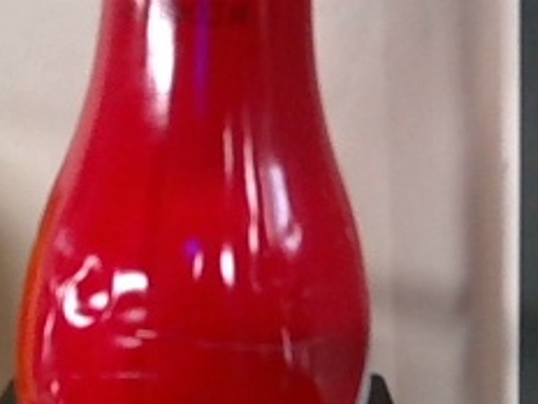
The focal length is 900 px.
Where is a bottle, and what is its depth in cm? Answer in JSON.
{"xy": [193, 342], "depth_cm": 10.9}
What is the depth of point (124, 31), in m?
0.11
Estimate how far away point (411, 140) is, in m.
0.18
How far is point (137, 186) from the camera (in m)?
0.11
